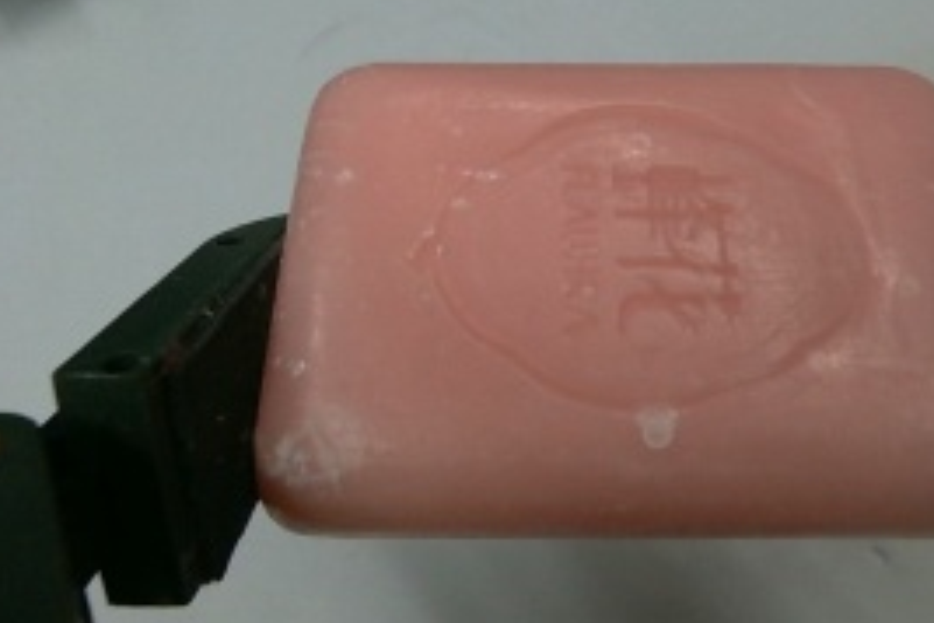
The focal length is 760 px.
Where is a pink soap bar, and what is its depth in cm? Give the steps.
Pixel: (641, 327)
Opposite edges: (647, 68), (647, 533)
Size in pixels = 533 - 68 = 465 px
True size ≈ 5.0 cm
Distance from the camera = focal length · true size / size in pixels = 760 · 5.0 / 465 = 8.2 cm
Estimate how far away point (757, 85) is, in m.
0.087
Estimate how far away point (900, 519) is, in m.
0.071
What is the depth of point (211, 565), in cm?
7.1
